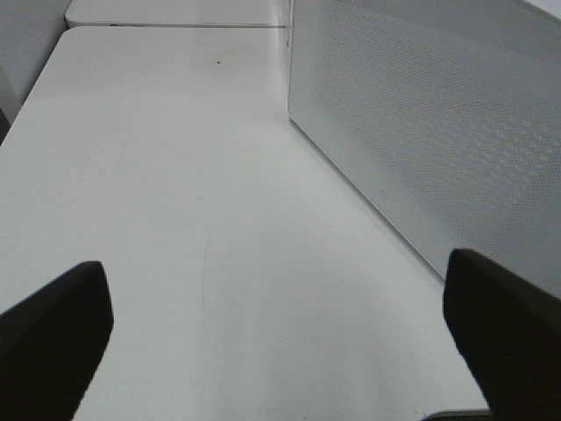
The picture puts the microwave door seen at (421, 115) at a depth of 345 mm.
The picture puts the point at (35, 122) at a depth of 541 mm.
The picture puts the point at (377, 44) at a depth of 358 mm.
